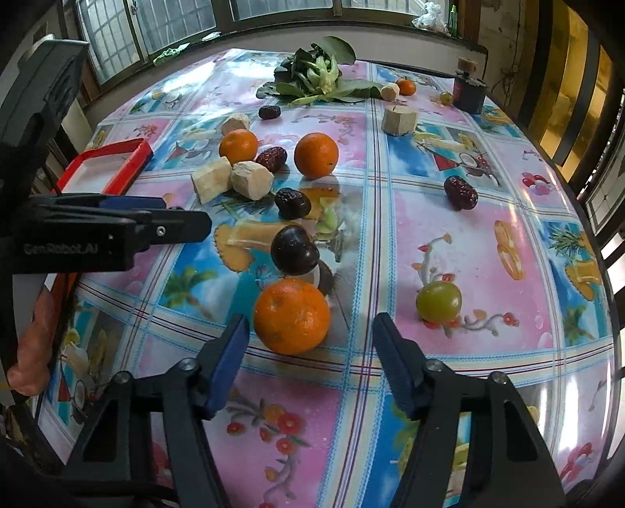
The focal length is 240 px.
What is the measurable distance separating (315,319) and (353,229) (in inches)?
2.91

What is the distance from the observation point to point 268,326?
96mm

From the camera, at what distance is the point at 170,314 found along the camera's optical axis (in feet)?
0.422

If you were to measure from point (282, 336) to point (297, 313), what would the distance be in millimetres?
11

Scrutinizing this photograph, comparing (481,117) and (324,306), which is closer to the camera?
(324,306)

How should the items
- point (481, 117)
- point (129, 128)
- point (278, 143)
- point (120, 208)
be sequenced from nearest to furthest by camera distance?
point (120, 208), point (278, 143), point (481, 117), point (129, 128)

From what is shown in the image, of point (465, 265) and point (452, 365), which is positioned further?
point (465, 265)

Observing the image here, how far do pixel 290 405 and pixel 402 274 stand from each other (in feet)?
0.307

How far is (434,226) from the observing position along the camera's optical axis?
147mm

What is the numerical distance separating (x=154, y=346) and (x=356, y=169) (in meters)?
0.194

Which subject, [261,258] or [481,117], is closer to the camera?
[261,258]

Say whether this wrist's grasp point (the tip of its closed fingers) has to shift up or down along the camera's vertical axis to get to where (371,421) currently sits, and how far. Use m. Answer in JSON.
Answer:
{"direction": "down", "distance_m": 0.041}

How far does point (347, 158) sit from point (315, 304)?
143 mm

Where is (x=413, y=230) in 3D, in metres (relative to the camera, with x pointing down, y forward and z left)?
(-0.017, 0.147, -0.067)

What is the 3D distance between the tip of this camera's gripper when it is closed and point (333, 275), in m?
0.029

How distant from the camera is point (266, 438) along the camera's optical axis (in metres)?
0.090

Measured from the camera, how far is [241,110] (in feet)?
0.919

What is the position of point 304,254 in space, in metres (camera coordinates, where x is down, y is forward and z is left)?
(-0.001, 0.123, 0.003)

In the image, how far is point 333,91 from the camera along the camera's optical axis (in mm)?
269

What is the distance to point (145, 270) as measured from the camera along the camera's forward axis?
14.8 cm

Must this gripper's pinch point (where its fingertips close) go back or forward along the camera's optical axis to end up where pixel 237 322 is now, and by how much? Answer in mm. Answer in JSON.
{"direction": "back", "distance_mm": 30}

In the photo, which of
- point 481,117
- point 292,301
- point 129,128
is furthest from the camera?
point 129,128

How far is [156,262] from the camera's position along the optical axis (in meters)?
0.151

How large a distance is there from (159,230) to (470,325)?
0.550 ft

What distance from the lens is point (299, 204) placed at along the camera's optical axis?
149 millimetres

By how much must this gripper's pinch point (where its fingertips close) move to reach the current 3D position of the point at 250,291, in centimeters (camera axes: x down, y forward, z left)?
(-1.7, 0.5, 3.5)

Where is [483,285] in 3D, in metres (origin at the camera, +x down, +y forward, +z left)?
(0.017, 0.120, -0.108)
